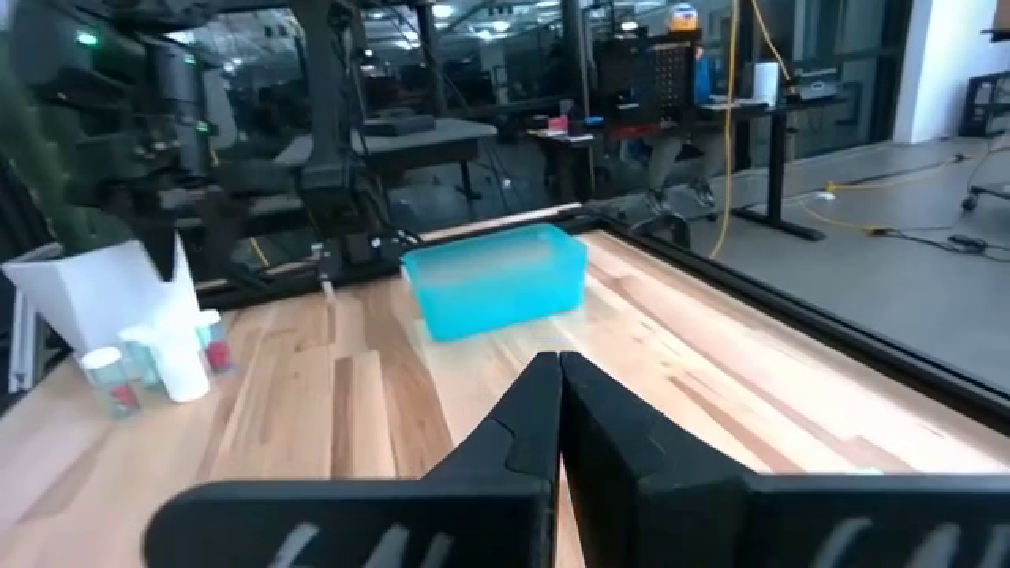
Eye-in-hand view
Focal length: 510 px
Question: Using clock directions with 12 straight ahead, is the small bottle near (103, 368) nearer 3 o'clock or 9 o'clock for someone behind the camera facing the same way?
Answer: 9 o'clock

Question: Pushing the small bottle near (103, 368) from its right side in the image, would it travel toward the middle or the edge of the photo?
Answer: the edge

